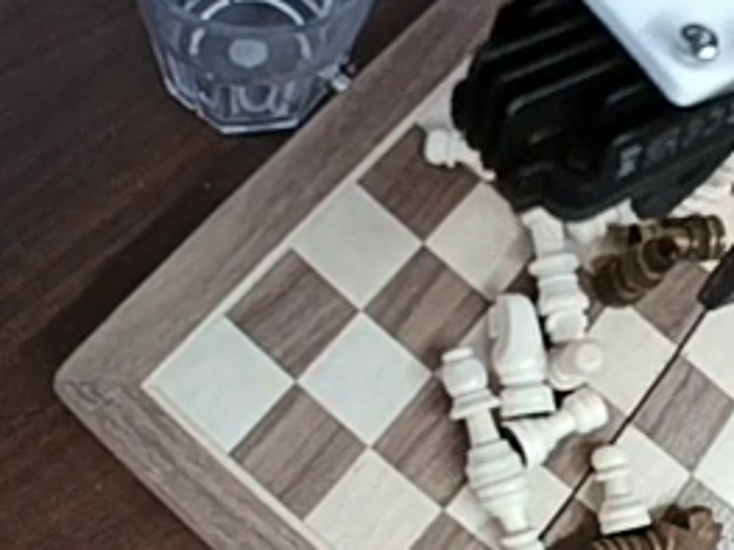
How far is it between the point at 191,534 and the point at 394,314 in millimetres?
97

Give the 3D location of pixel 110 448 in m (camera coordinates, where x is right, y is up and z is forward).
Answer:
(-0.078, -0.053, 0.276)

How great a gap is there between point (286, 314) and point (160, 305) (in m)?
0.039

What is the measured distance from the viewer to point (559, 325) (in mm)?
288

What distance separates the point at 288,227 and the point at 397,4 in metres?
0.110

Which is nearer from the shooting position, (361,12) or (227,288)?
(361,12)

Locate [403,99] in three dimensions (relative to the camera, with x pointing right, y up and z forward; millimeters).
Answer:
(12, 60, 316)

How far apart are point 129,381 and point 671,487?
17.4 cm

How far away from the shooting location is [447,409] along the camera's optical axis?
29.1 cm

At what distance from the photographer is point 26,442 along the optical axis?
0.295 metres

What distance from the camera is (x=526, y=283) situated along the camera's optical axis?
30.5 cm

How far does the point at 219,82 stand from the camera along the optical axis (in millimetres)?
287

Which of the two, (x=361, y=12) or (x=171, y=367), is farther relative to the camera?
(x=171, y=367)

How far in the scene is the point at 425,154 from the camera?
12.04 inches

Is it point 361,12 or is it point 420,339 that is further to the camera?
point 420,339

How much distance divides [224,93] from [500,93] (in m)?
0.166

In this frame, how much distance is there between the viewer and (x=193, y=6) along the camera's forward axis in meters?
0.333

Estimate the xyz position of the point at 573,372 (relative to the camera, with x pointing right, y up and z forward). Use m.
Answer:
(0.062, -0.030, 0.281)

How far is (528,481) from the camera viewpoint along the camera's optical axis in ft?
0.940

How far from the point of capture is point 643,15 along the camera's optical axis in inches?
5.47

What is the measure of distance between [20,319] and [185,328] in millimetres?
63
